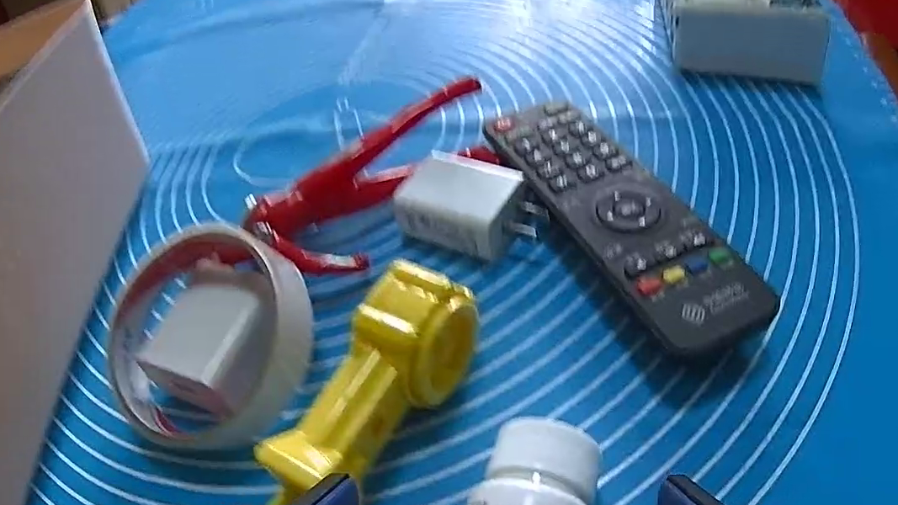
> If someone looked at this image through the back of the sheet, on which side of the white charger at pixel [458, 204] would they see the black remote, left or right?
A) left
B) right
A)
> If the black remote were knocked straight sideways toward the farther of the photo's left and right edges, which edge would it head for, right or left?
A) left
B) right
A)
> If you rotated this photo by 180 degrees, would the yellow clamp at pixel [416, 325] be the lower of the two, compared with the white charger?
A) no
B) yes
A)
